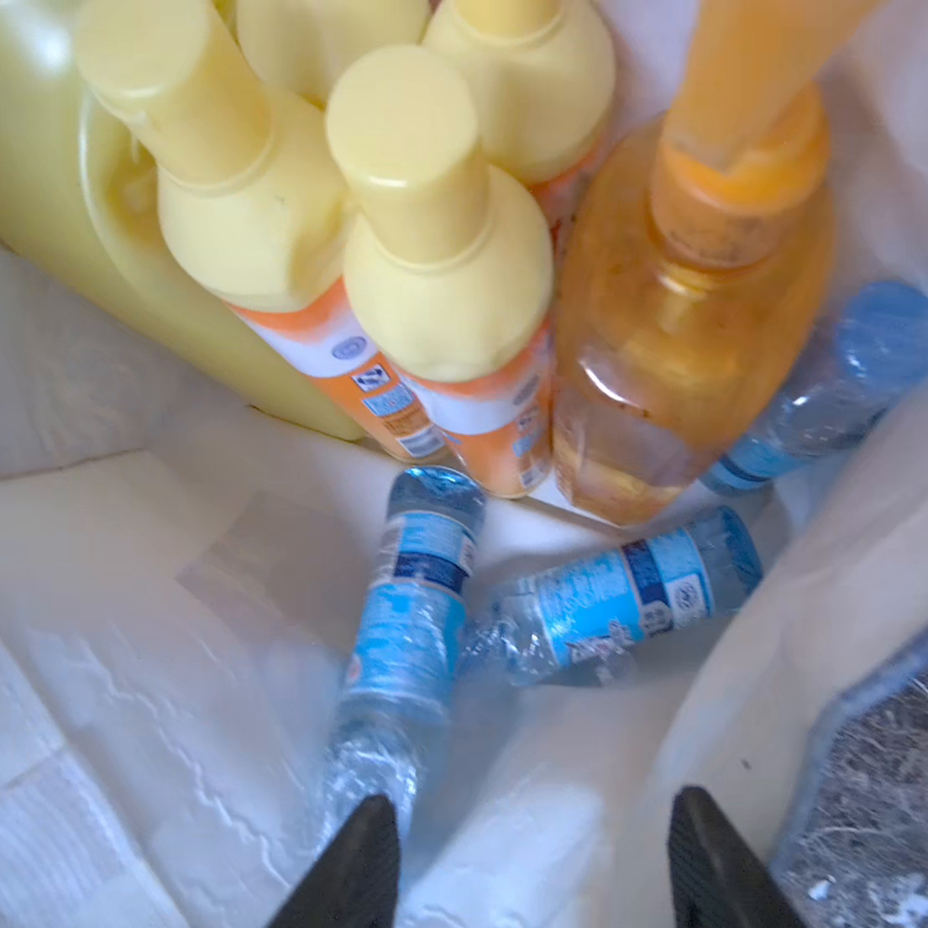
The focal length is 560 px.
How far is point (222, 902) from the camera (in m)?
0.170
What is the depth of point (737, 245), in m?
0.123
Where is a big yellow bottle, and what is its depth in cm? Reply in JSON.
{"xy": [449, 249], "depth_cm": 11.5}
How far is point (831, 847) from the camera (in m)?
0.299
